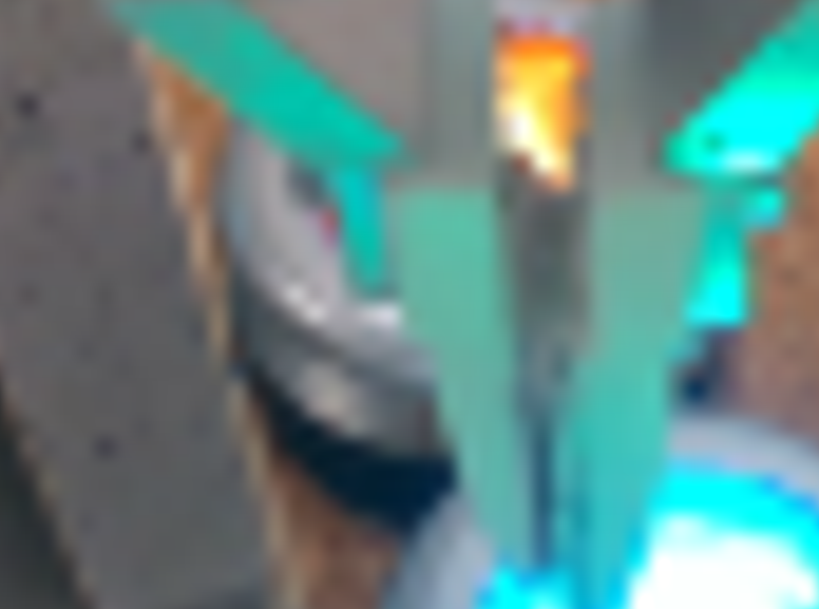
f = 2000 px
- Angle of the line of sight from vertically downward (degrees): 38
